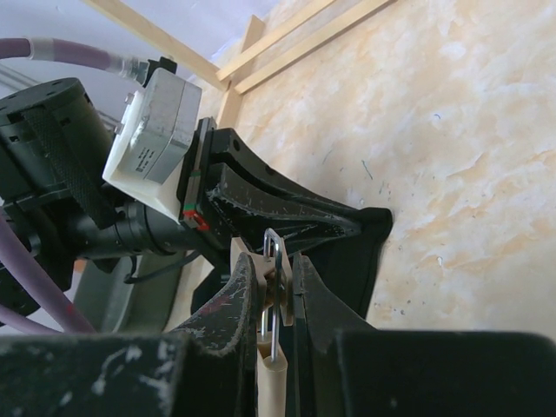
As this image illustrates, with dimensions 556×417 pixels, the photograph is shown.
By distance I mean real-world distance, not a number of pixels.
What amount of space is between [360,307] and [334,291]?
25mm

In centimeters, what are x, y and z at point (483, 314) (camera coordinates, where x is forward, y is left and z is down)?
(19.4, -11.0, 5.7)

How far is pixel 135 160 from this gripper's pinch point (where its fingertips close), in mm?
87

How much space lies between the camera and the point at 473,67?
258 millimetres

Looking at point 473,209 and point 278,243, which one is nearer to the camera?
point 278,243

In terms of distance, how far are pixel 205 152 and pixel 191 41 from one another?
0.562 meters

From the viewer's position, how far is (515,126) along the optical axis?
0.716 ft

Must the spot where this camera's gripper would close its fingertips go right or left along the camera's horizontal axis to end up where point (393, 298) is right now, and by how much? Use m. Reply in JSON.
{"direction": "right", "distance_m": 0.072}

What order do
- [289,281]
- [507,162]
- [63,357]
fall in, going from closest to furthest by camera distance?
[63,357] → [289,281] → [507,162]

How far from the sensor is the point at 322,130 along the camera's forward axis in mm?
370

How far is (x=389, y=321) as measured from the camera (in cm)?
23.5

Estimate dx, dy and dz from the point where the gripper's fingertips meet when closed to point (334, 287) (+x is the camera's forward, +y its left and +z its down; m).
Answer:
(0.125, -0.040, 0.036)

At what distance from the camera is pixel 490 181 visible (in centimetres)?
21.8

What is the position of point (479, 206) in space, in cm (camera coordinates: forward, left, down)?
(21.8, -12.0, -0.1)

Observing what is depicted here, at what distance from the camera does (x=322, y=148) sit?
1.178ft

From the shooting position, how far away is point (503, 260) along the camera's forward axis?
0.644ft

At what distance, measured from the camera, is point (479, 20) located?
0.270 metres

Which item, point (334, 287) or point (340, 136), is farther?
point (340, 136)

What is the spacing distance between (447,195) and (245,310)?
0.629 ft

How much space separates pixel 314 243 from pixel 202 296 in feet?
0.624

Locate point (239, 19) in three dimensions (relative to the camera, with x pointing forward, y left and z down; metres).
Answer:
(0.639, 0.065, -0.320)

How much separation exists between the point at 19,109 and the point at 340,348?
0.732 feet

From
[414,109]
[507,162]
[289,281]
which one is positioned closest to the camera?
[289,281]

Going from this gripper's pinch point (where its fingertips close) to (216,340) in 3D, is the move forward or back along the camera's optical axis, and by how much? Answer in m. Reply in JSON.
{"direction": "back", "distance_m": 0.080}

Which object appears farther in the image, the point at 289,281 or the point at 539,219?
the point at 539,219

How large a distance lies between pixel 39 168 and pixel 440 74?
278 millimetres

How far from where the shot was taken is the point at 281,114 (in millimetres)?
445
